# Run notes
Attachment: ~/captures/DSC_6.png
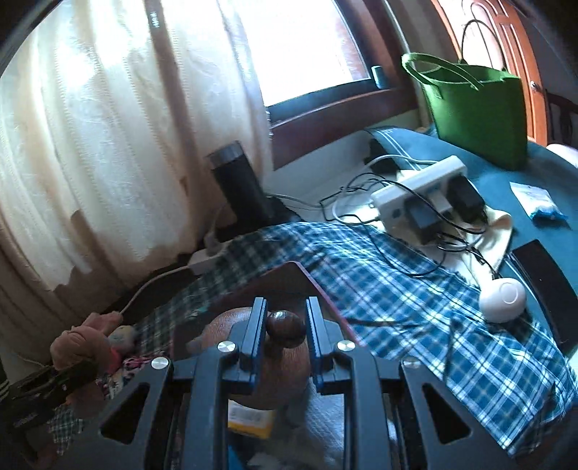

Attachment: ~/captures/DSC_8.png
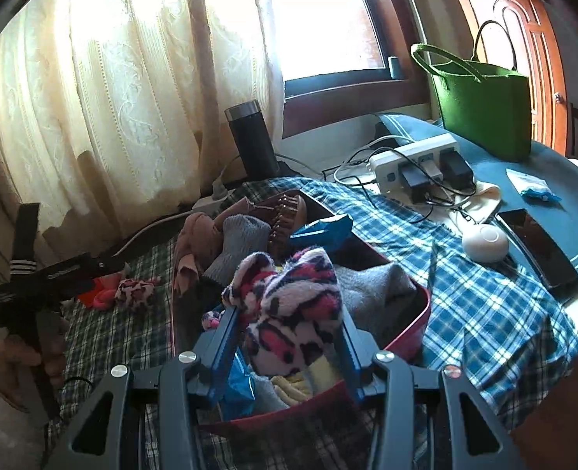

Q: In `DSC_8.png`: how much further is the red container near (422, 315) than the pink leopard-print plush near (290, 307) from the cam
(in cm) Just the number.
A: 2.9
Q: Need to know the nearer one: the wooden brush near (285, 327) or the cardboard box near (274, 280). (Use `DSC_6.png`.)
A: wooden brush
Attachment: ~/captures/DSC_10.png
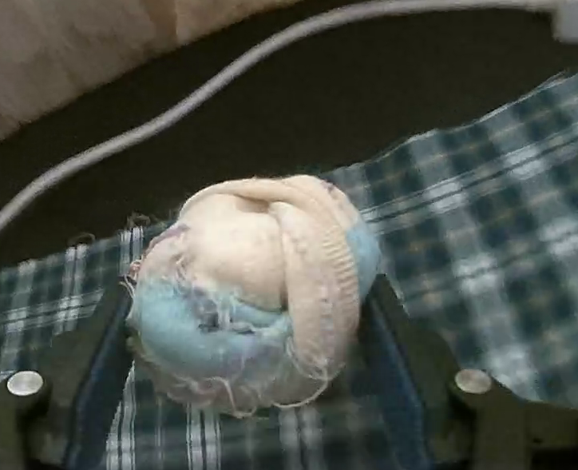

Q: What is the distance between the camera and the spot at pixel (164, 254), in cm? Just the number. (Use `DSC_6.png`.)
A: 44.0
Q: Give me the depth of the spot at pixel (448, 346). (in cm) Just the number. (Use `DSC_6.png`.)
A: 14.5
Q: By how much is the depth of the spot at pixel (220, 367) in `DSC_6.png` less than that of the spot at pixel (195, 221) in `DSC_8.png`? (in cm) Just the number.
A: 17.6
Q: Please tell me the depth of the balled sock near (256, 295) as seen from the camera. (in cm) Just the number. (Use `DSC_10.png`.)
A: 10.1
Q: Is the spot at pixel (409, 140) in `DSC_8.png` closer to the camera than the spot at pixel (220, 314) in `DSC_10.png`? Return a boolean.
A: False
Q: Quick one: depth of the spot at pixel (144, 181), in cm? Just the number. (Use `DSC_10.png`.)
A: 26.3
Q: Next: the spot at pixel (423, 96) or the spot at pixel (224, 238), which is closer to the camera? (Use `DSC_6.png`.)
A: spot at pixel (224, 238)
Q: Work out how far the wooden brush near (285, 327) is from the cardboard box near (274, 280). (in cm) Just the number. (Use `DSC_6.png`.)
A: 15.1
